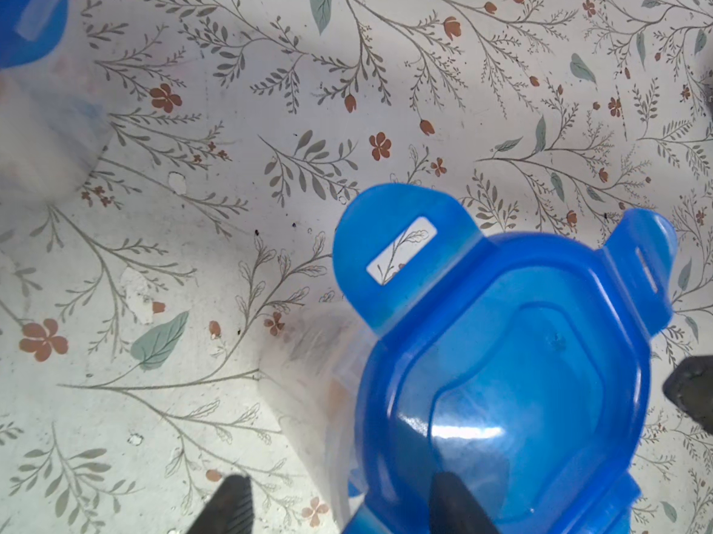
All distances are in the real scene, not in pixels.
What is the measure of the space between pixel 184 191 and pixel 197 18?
8.9 cm

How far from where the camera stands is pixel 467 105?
282 millimetres

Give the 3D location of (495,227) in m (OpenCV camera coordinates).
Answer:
(0.096, -0.026, 0.287)

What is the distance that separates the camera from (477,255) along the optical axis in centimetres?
9.6

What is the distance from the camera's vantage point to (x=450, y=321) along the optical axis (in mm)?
94

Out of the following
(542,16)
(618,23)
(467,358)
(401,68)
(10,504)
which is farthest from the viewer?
(618,23)

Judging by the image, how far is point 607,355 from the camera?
108mm

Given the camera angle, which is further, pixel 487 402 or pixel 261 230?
pixel 261 230

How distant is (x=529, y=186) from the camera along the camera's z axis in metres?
0.30

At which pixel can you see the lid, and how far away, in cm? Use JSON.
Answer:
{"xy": [507, 384], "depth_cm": 10.1}

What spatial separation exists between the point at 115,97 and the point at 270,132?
77 mm

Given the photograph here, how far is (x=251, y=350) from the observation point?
0.22 m

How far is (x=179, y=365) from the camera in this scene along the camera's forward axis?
207 mm

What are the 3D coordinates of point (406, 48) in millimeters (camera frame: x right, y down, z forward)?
(32, -134, 266)

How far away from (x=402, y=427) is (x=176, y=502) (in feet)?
0.55

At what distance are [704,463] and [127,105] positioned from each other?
1.655 feet

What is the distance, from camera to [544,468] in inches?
4.20

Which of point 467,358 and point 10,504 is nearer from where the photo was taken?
point 467,358
